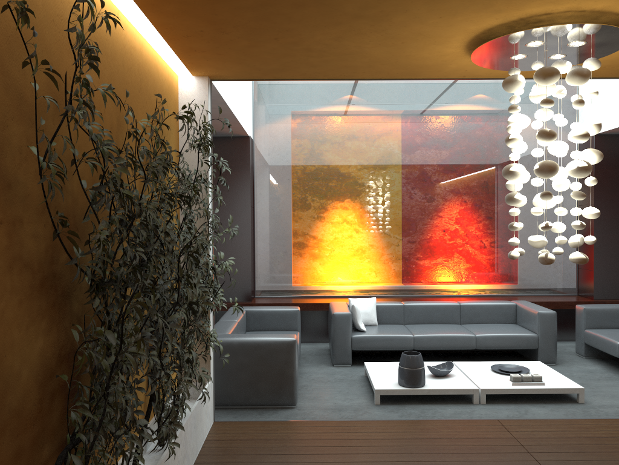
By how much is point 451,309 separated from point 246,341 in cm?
328

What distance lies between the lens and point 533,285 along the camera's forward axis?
826 centimetres

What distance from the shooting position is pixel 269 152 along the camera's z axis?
821 centimetres

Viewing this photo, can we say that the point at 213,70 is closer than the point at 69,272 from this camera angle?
No

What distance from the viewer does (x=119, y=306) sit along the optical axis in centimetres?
177

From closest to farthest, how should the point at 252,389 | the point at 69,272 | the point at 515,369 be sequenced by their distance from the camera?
the point at 69,272 → the point at 252,389 → the point at 515,369

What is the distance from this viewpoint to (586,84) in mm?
7981

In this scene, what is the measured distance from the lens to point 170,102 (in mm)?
4265

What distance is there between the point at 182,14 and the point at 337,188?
5.21 metres

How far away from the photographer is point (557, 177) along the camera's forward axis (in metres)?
3.89

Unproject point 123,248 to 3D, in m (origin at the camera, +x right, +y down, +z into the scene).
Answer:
(-0.91, 0.08, 2.62)

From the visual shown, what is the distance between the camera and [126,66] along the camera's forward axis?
323 centimetres

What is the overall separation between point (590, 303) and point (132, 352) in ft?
24.6

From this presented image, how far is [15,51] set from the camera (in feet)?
6.59

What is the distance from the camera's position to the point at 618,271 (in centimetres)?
778

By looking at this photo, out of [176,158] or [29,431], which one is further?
[176,158]

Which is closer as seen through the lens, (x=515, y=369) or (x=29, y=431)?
(x=29, y=431)

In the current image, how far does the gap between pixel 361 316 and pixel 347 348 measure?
25.3 inches

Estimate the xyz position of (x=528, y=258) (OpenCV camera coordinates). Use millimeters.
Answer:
(3375, 405, 8258)

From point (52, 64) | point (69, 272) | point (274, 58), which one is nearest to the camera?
point (52, 64)

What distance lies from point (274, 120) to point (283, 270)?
2.31 metres

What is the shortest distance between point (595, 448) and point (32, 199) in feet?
13.9

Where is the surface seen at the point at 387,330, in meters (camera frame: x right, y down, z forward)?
(0.97, 1.23, 6.71)
